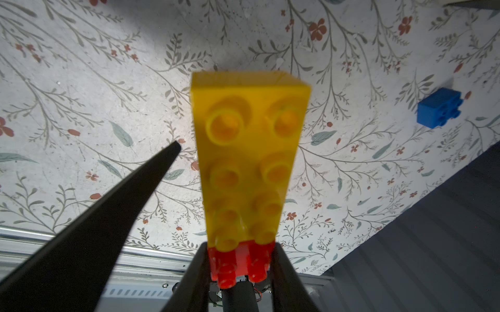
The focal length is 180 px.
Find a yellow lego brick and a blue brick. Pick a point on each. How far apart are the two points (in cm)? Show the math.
Yellow lego brick: at (249, 107), depth ≈ 5.1 cm
Blue brick: at (438, 107), depth ≈ 20.4 cm
Offset across the image ≈ 23.0 cm
Depth offset = 20.4 - 5.1 = 15.3 cm
Straight-line distance = √(offset across the image² + depth offset²) = √(23.0² + 15.3²) = 27.6 cm
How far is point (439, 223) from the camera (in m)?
0.37
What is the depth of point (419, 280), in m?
0.36
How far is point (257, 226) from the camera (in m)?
0.08
